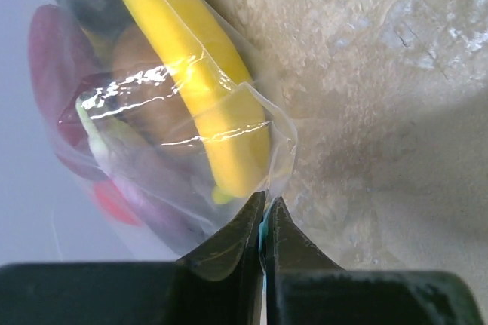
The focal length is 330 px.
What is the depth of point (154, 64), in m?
0.17
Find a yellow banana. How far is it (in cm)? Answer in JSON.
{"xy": [188, 38], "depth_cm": 16.2}
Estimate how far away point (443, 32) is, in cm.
10.3
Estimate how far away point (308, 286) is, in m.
0.03
